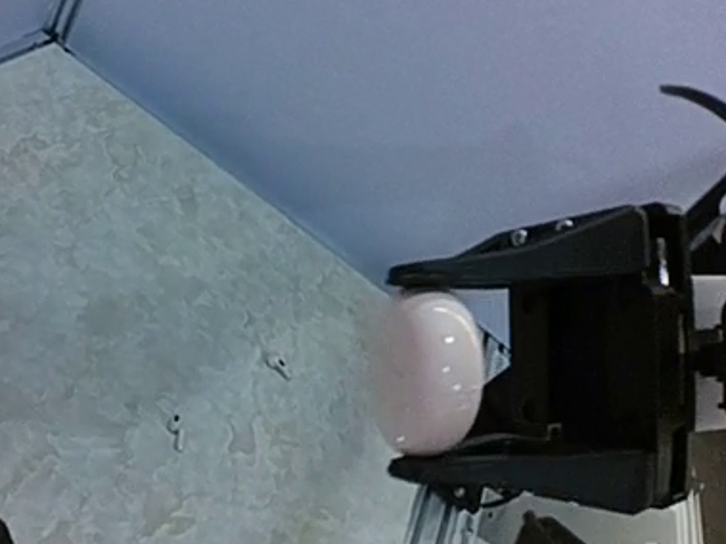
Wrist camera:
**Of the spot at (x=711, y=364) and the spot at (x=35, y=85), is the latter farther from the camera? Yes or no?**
yes

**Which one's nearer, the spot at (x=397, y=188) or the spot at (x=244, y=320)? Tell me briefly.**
Going with the spot at (x=244, y=320).

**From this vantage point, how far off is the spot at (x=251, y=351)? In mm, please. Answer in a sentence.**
It's 664 millimeters away.

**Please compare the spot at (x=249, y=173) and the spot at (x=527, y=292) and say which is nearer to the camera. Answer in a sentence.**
The closer one is the spot at (x=527, y=292).

